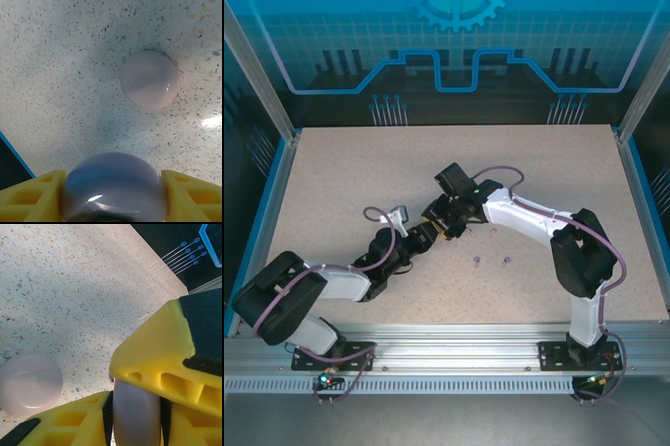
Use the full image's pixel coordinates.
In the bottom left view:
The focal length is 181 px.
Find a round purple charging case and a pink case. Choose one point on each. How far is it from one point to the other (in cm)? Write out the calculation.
Round purple charging case: pixel (135, 419), depth: about 6.9 cm
Pink case: pixel (28, 384), depth: about 13.1 cm
Gap in the image plane: about 7.8 cm
Depth gap = 13.1 - 6.9 = 6.2 cm
Distance = sqrt(gap in the image plane^2 + depth gap^2) = sqrt(7.8^2 + 6.2^2) = 10.0 cm
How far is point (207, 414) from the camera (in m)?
0.064
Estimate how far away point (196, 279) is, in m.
0.760
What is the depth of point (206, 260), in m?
0.667
